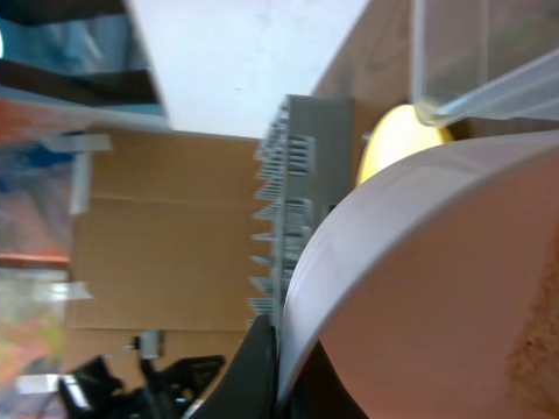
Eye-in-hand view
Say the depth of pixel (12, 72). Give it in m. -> 1.130 metres
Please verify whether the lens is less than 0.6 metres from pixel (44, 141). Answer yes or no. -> no
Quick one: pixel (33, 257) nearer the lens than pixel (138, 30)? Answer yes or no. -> no
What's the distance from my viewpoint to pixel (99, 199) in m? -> 1.153 metres
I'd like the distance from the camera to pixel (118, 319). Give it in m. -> 1.137 metres
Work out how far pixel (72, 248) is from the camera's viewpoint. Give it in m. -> 1.137 metres
